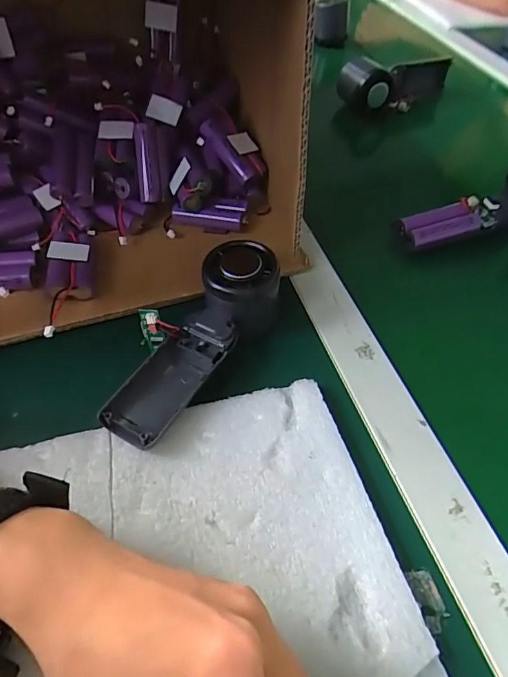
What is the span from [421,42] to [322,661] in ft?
3.66

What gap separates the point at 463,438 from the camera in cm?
64.9

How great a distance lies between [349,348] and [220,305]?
104mm

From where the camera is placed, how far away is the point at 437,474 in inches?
11.68

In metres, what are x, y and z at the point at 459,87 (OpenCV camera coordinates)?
(0.292, -0.356, 0.672)

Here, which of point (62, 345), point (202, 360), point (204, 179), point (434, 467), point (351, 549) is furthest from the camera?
point (204, 179)

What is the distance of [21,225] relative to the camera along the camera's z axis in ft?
1.31

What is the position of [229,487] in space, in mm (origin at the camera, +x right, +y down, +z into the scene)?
(-14, 88, 279)

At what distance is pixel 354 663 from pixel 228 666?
9.5cm

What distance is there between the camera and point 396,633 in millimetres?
234

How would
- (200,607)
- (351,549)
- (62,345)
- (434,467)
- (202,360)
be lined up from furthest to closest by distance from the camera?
(62,345), (202,360), (434,467), (351,549), (200,607)

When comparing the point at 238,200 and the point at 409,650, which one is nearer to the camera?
the point at 409,650

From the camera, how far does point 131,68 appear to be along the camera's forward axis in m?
0.43

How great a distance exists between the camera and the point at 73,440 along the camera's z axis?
0.30 metres

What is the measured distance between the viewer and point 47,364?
35.6 cm

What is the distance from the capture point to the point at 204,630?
0.17m

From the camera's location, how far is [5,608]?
0.18 m

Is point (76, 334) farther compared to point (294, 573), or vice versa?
point (76, 334)

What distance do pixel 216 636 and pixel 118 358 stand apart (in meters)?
0.23

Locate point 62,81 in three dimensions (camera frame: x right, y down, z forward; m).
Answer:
(-0.174, -0.233, 0.430)

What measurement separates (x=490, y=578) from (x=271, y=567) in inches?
4.77

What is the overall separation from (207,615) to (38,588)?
67 mm
